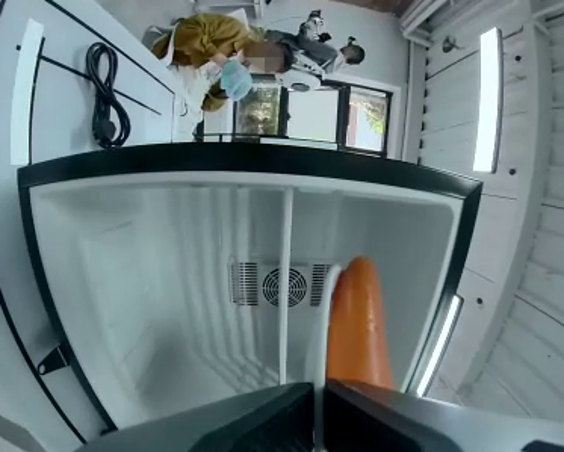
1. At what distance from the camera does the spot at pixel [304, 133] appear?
314.7 cm
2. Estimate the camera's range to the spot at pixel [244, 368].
40.3 cm
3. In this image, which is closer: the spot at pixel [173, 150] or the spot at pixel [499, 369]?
The spot at pixel [173, 150]
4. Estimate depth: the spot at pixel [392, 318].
25.8 cm
